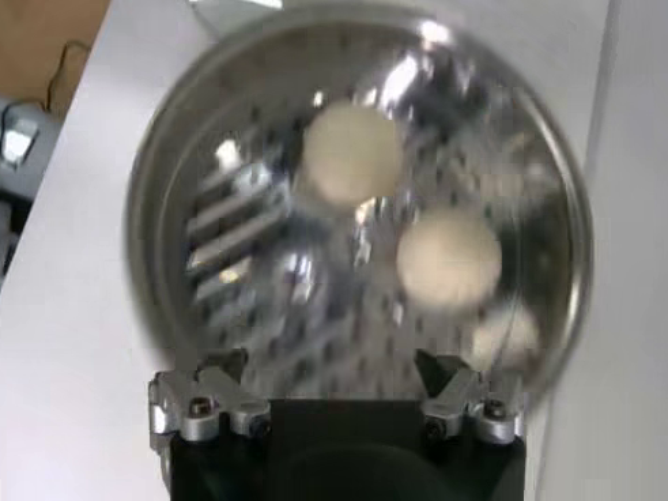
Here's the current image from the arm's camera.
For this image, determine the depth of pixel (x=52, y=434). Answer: 41.4 cm.
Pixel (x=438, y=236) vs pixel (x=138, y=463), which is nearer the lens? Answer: Pixel (x=438, y=236).
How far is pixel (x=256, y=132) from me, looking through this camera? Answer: 34.7 cm.
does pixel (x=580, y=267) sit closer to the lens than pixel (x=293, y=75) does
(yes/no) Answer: Yes.
